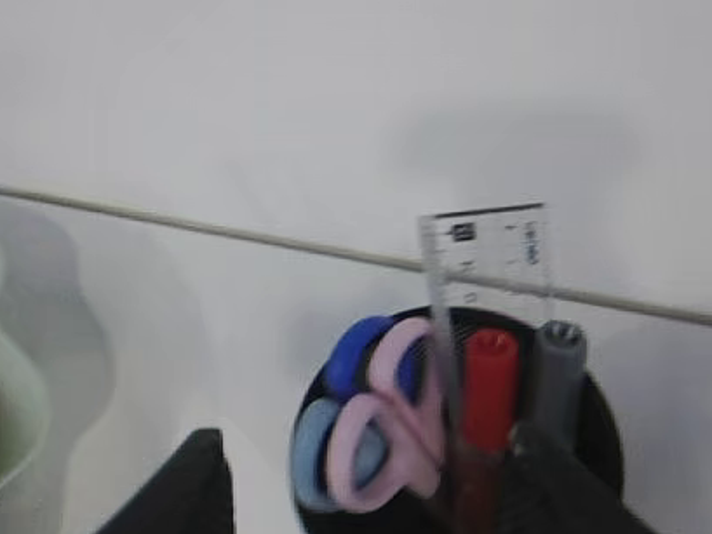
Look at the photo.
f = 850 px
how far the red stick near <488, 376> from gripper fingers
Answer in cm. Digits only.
9.0

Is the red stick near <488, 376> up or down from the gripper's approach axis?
down

